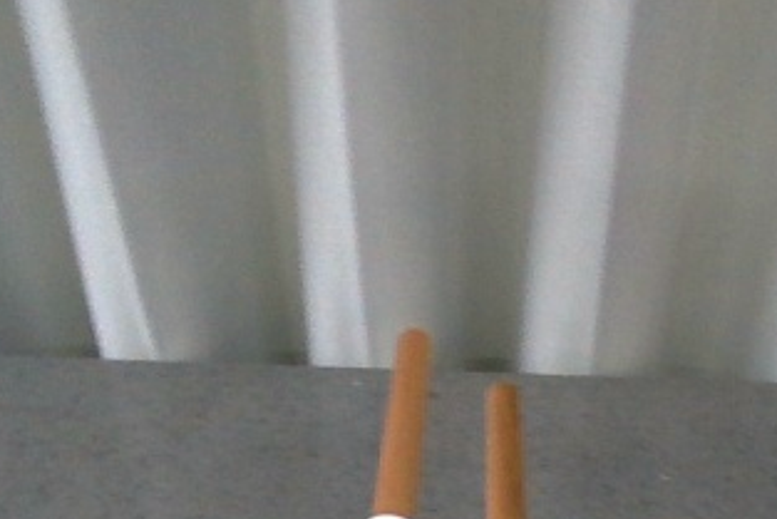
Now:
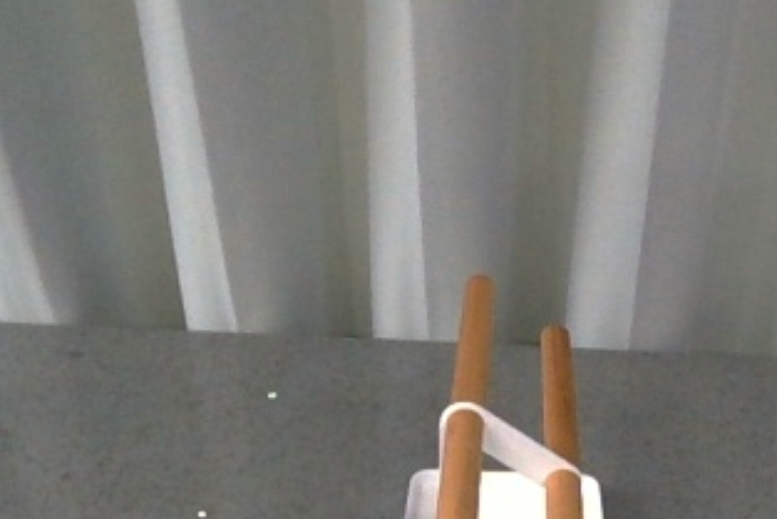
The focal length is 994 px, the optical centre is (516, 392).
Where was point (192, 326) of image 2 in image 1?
[106, 354]
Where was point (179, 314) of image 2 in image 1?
[92, 338]
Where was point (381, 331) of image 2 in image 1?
[317, 356]
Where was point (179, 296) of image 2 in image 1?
[91, 320]
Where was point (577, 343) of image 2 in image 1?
[532, 376]
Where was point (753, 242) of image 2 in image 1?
[726, 256]
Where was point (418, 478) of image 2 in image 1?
out of view
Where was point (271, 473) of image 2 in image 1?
out of view
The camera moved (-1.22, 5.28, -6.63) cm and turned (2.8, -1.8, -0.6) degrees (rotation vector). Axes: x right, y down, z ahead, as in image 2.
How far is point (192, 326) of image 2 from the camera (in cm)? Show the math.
Match in image 1: (106, 354)
Lens distortion: small
Without the rotation = (106, 354) rotated by (-2.8, 1.8, 0.6) degrees = (143, 399)
Parallax in y = 399 - 326 = 73 px
Pixels from centre = 399 - 392 = 7 px
Depth = (focal length * move down - pixels from centre * move ahead) / parallax = (994 * 5.28 - 7 * (-6.63)) / 73 = (5248.32 - (-46.41)) / 73 = 5294.73 / 73 = 72.5 cm
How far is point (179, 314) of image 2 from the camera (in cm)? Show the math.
Match in image 1: (92, 338)
Lens distortion: small
Without the rotation = (92, 338) rotated by (-2.8, 1.8, 0.6) degrees = (129, 383)
Parallax in y = 383 - 314 = 69 px
Pixels from centre = 383 - 392 = -9 px
Depth = (focal length * move down - pixels from centre * move ahead) / parallax = (994 * 5.28 - (-9) * (-6.63)) / 69 = (5248.32 - 59.67) / 69 = 5188.65 / 69 = 75.2 cm
